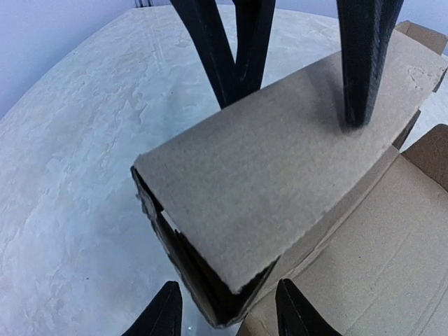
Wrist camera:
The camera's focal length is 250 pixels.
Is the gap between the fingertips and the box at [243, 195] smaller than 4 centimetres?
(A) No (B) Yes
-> A
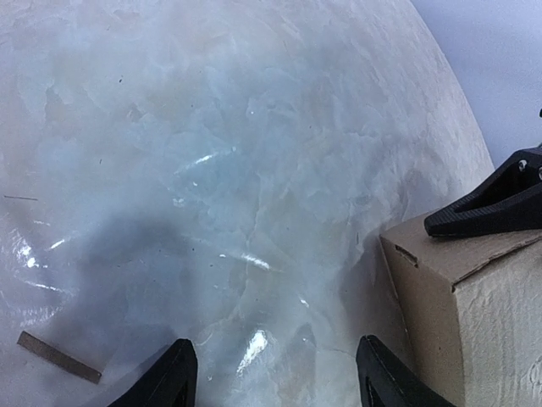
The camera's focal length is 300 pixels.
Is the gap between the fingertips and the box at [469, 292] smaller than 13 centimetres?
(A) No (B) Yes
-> B
